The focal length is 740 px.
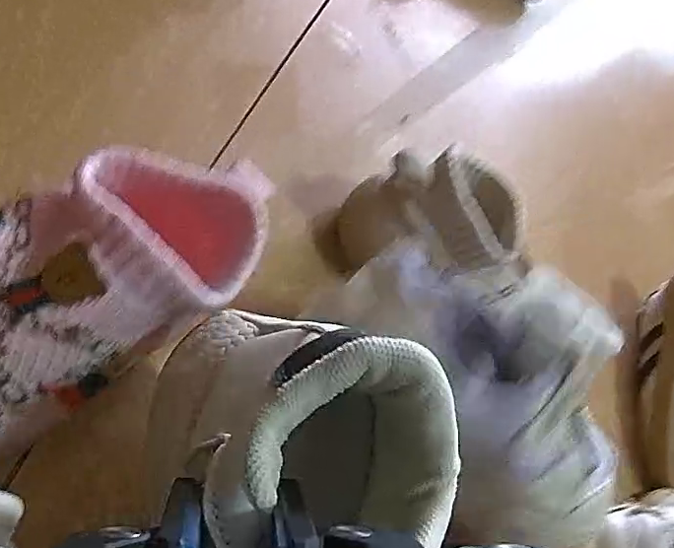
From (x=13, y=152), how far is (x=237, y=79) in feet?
0.415

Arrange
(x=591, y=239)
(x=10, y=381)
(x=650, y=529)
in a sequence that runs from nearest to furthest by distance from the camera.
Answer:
(x=10, y=381) < (x=650, y=529) < (x=591, y=239)

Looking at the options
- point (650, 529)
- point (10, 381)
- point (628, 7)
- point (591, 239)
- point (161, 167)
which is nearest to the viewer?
point (10, 381)

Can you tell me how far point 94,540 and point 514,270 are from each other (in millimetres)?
253

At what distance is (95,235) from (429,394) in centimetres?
9.8

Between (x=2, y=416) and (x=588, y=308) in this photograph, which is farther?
(x=588, y=308)

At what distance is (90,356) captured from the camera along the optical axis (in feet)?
0.619

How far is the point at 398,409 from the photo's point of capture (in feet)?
0.516

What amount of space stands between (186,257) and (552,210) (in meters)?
0.345

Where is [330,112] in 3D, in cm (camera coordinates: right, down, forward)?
(-0.2, -8.3, 37.6)

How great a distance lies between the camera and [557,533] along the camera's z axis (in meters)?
0.265

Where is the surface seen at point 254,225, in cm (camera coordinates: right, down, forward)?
(-2.4, -1.5, 21.8)

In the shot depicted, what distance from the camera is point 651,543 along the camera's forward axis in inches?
11.66

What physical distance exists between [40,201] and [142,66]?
4.89 inches

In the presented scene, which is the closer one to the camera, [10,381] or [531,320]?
[10,381]

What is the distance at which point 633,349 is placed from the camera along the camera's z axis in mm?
492

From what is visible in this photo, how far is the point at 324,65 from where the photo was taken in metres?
0.390

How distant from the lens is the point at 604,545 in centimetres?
30.3

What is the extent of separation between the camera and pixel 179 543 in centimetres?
10.0

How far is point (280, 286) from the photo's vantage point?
30.6 cm

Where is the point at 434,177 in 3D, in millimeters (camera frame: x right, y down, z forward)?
(41, -41, 309)

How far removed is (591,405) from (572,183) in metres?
0.179
